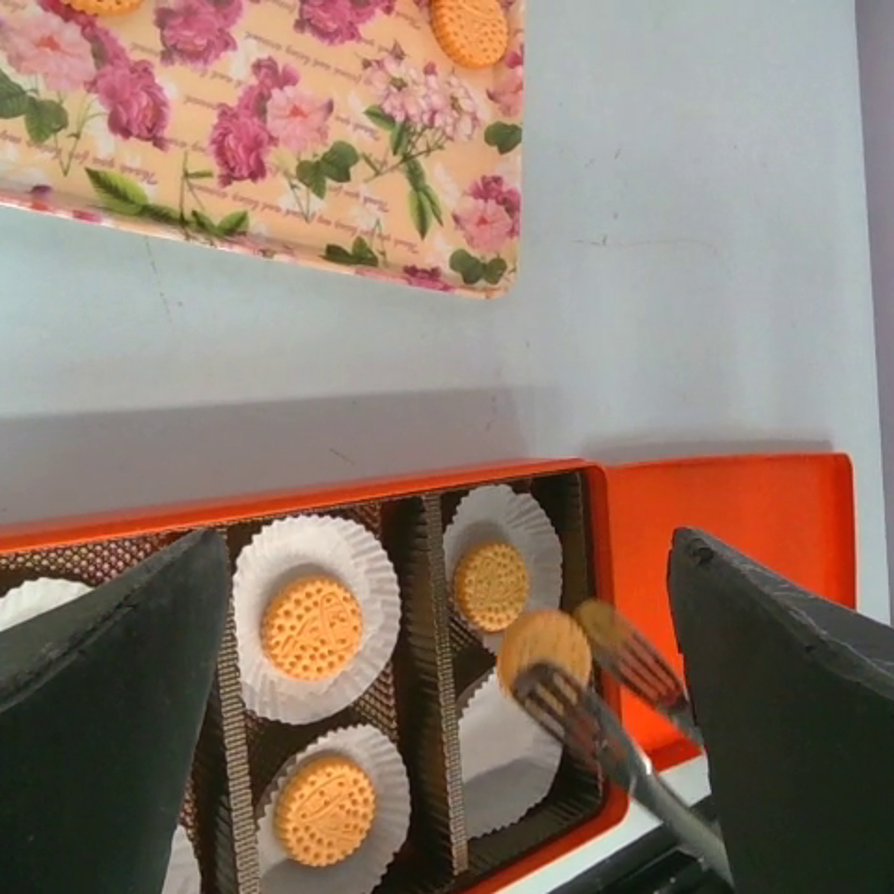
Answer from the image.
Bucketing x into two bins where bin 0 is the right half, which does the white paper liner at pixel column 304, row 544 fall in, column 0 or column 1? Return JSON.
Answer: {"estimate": "column 1"}
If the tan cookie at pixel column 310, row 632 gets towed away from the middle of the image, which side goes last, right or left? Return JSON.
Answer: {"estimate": "right"}
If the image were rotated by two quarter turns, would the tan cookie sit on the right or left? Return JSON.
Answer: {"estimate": "right"}
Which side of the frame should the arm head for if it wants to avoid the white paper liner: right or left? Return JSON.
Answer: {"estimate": "right"}
